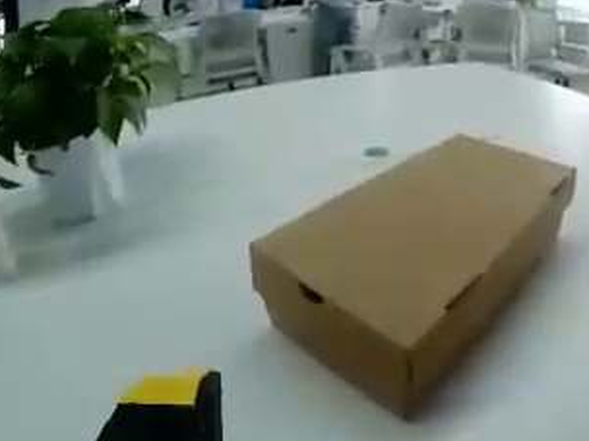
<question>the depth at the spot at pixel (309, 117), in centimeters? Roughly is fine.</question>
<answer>85 cm or so.</answer>
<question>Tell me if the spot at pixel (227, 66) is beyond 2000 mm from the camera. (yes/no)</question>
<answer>yes</answer>
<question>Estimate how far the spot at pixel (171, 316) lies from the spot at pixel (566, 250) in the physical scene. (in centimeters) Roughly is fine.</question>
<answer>43 cm or so.</answer>
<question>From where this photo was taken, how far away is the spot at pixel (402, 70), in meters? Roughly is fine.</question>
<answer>Maybe 1.16 m.</answer>
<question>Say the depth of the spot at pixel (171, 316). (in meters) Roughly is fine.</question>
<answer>The camera is 0.40 m from the spot at pixel (171, 316).</answer>
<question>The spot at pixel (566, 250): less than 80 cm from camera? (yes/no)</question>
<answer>yes</answer>
